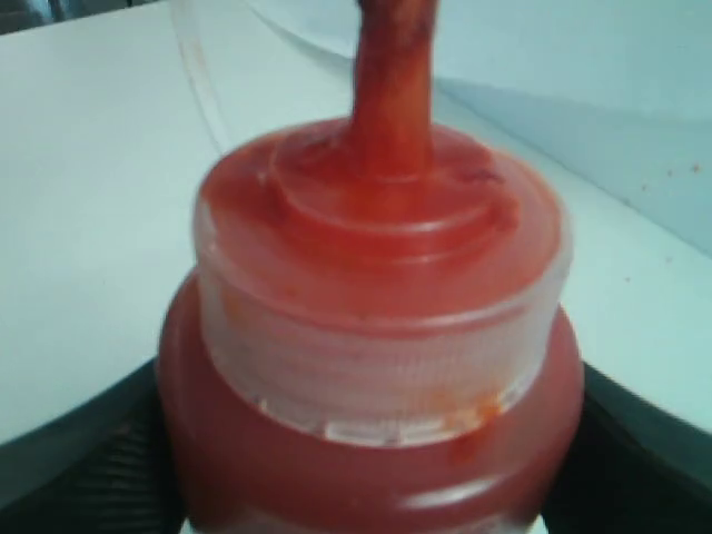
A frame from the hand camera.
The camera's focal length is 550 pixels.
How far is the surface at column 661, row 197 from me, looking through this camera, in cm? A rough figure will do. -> 52
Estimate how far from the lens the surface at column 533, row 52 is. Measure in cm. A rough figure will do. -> 50
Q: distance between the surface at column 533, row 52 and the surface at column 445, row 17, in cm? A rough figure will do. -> 12
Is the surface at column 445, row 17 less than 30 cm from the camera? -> no
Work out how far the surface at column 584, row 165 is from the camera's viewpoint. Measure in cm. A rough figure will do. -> 58
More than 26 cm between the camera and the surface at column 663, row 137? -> yes
